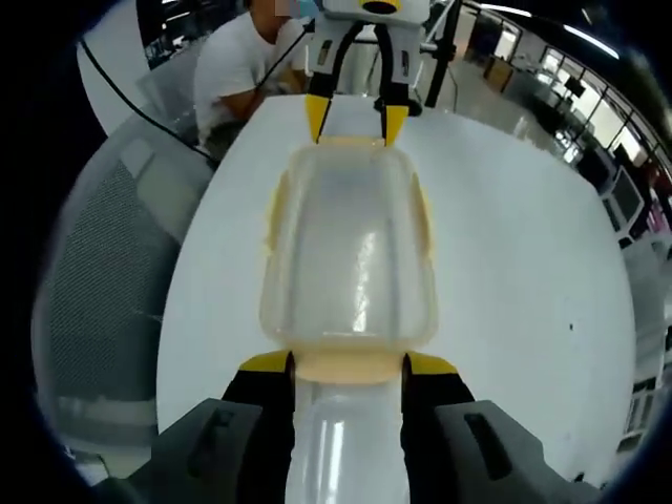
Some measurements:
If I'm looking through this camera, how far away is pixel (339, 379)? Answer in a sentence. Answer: Along the camera's viewing axis, pixel (339, 379) is 4.4 inches out.
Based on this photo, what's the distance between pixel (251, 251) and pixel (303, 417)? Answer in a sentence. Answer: The distance of pixel (251, 251) from pixel (303, 417) is about 7.3 inches.
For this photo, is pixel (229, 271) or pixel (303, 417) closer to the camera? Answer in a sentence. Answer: Between pixel (229, 271) and pixel (303, 417), the one closer to the camera is pixel (303, 417).
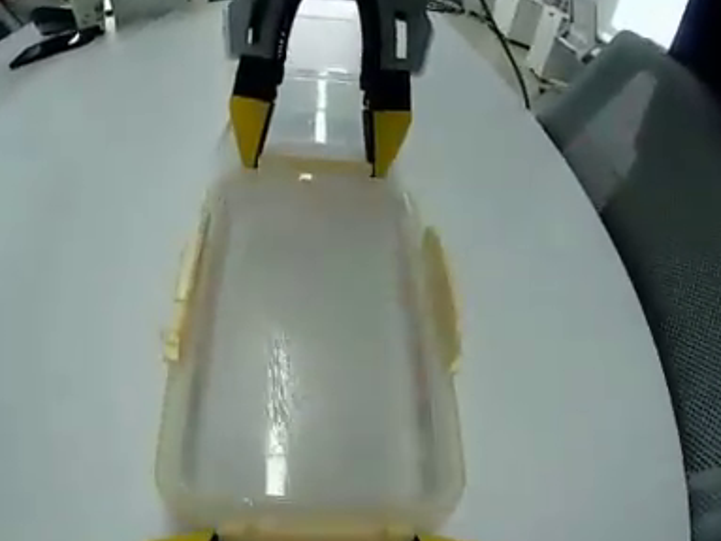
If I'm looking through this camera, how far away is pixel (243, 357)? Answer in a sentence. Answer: Along the camera's viewing axis, pixel (243, 357) is 5.9 inches out.
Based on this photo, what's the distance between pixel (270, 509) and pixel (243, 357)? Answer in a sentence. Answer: The distance of pixel (270, 509) from pixel (243, 357) is about 2.4 inches.
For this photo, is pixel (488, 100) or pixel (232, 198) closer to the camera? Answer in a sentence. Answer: Between pixel (488, 100) and pixel (232, 198), the one closer to the camera is pixel (232, 198).
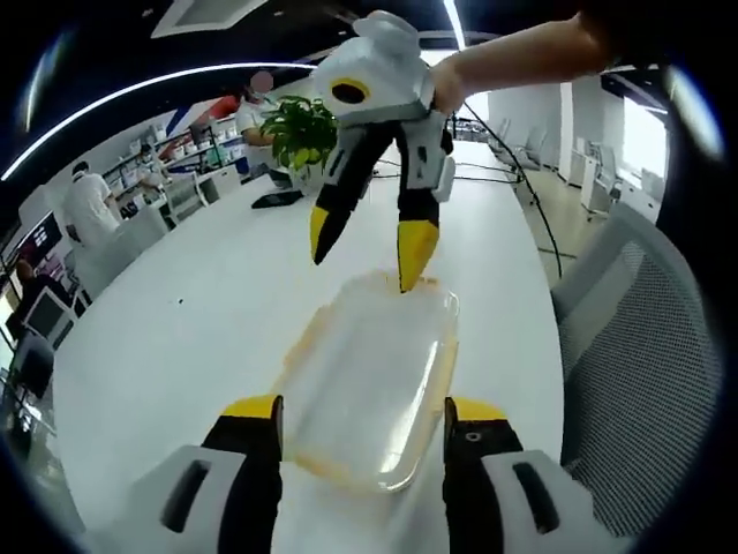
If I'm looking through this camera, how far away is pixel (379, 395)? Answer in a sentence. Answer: Along the camera's viewing axis, pixel (379, 395) is 8.3 inches out.
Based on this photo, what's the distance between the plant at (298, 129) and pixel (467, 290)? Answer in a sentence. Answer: The distance of the plant at (298, 129) from pixel (467, 290) is about 25.0 inches.
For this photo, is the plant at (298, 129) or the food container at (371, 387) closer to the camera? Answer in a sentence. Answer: Between the plant at (298, 129) and the food container at (371, 387), the one closer to the camera is the food container.
